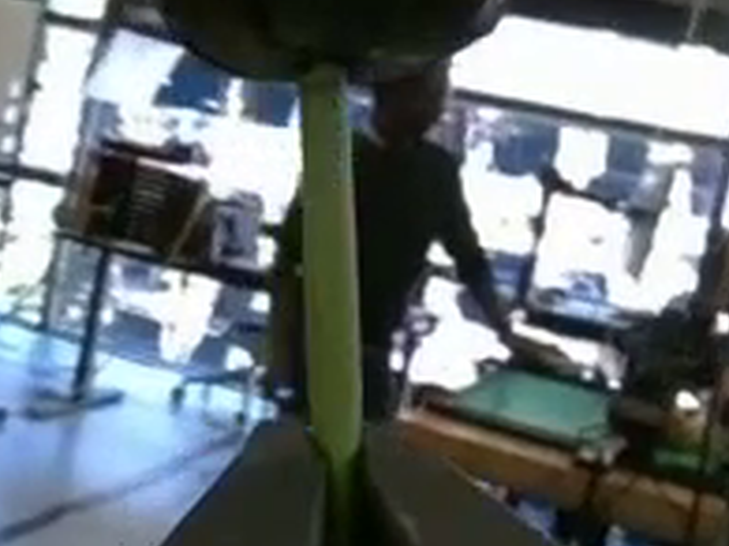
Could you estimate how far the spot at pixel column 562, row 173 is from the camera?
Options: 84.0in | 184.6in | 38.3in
184.6in
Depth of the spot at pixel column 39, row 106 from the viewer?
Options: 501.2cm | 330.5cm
501.2cm
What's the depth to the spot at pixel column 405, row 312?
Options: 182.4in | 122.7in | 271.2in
122.7in
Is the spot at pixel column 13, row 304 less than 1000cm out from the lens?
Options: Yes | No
Yes
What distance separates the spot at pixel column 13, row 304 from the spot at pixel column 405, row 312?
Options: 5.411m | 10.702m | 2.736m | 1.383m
2.736m
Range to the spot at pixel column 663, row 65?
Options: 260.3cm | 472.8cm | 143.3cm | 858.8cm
472.8cm
